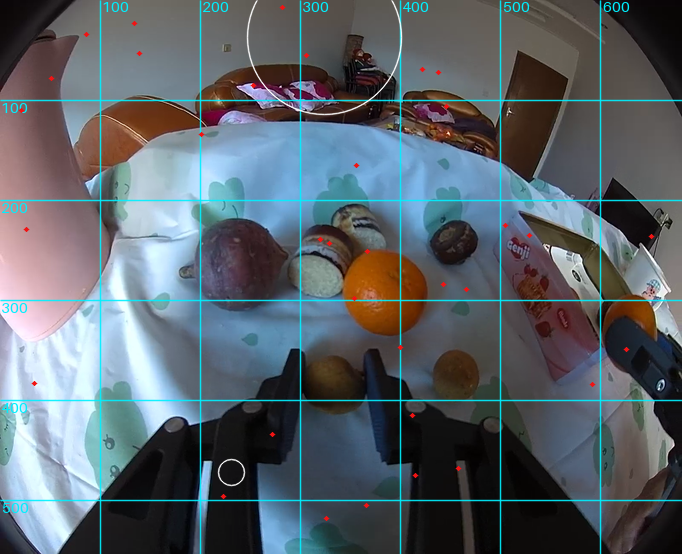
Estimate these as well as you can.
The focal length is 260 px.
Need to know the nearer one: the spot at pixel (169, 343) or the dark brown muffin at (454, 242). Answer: the spot at pixel (169, 343)
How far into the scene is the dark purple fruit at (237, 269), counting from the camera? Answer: about 4.6 in
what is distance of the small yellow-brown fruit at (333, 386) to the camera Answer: about 4.0 in
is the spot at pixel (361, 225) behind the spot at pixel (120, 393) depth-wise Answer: yes
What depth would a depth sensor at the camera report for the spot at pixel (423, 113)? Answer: about 104.1 in
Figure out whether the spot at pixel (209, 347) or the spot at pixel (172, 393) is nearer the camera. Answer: the spot at pixel (172, 393)
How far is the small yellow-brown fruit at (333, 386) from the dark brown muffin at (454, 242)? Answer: about 5.4 in
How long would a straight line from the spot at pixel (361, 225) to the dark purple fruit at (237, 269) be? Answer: about 3.3 in
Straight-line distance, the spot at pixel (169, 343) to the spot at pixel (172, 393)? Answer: about 1.1 in
